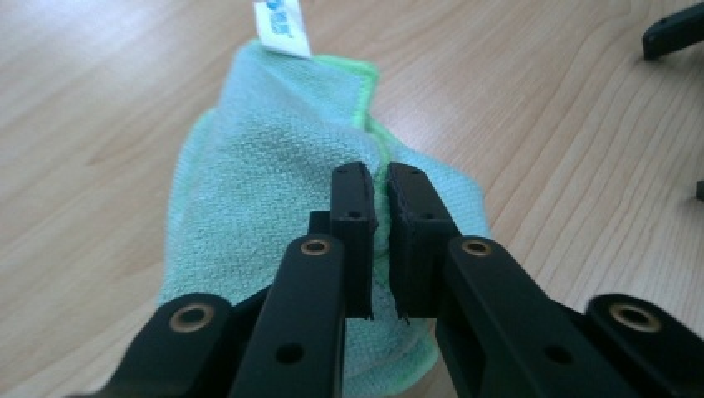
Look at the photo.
**Question:** At what distance from the camera does the cloth at (266, 181) appear?
**Answer:** 13.4 cm.

**Question:** What is the depth value of pixel (90, 216)?
**Answer:** 16.2 cm.

**Question:** How do pixel (236, 340) and the small white label at (281, 25) compare, which is closer to the camera?
**Answer:** Pixel (236, 340).

**Question:** Between pixel (236, 340) and pixel (673, 70), how far is it?
**Answer:** 28.8 cm.

**Question:** Give the 3D distance separating pixel (140, 281) and the small white label at (281, 25).
**Answer:** 14.7 cm.

**Question:** Where along the depth axis is pixel (236, 276), counting from the camera?
**Answer:** 11.7 cm.

**Question:** Is pixel (140, 281) nearer the camera than pixel (661, 100), or is it the reverse?
**Answer:** Pixel (140, 281).

